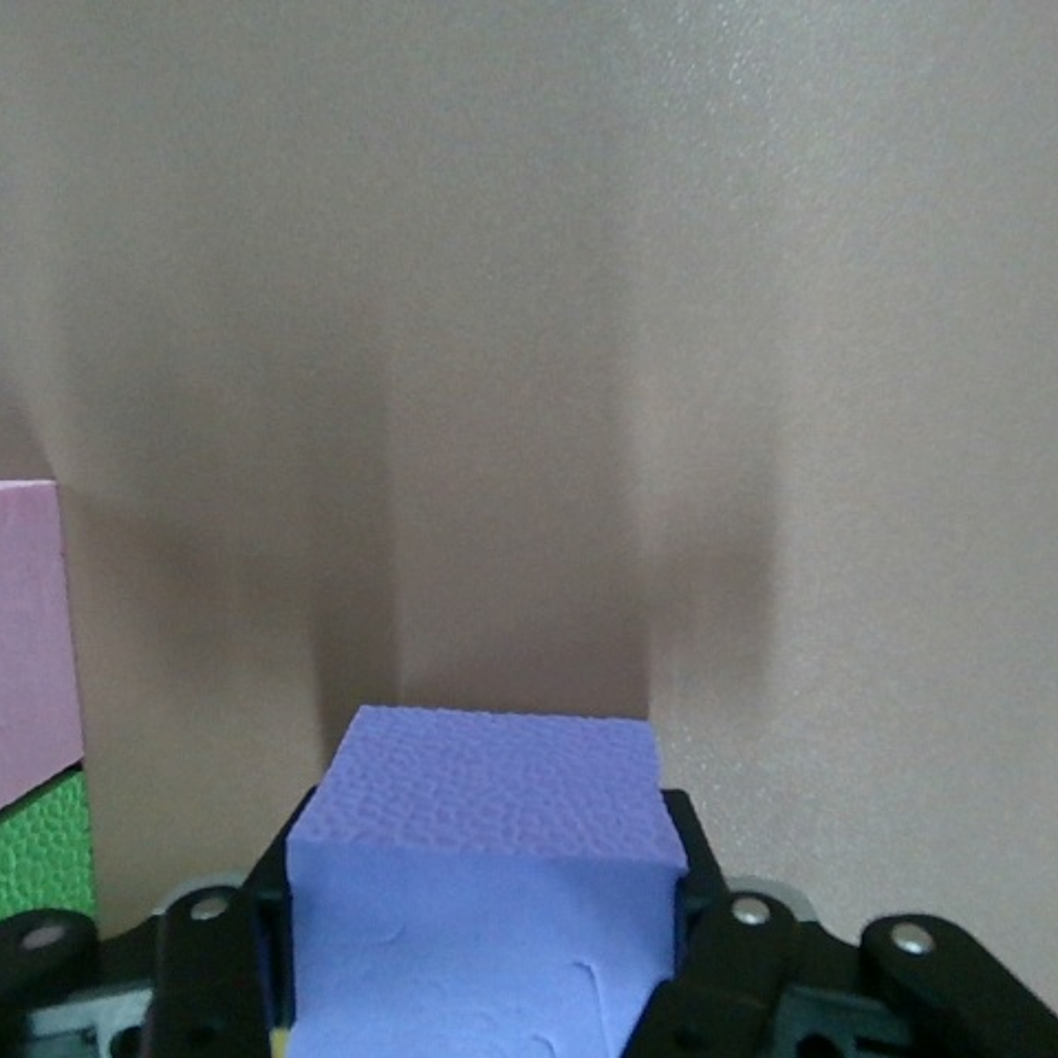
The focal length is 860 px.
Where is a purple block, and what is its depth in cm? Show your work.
Location: (488, 860)
Edges: (289, 882), (675, 882)
Size in pixels = 675 - 289 = 386 px
True size: about 5.5 cm
Depth = focal length * true size / size in pixels = 860 * 5.5 / 386 = 12.3 cm
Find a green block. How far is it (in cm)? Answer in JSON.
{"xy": [27, 858], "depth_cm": 17.0}
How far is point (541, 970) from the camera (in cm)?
12.4
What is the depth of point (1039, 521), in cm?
16.8
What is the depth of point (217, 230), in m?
0.172
